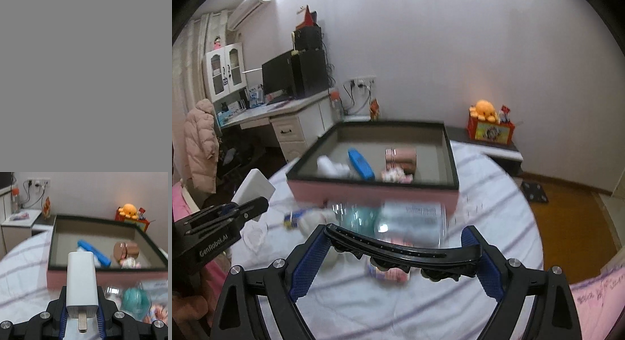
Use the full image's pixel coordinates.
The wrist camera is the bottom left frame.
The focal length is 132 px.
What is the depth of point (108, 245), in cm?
38.7
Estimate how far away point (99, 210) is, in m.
1.342
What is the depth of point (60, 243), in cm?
35.7
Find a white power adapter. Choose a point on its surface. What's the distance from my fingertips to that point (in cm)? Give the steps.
Where the fingertips would meet: at (79, 290), depth ≈ 13.1 cm
White power adapter: at (81, 281), depth ≈ 10.0 cm
Ahead = object depth - fingertip depth = 10.0 - 13.1 = -3.1 cm
Right of the fingertips ≈ 0.1 cm
Down from the fingertips ≈ -1.5 cm
Distance = √(ahead² + right² + down²) = √((-3.1)² + 0.1² + (-1.5)²) = 3.4 cm
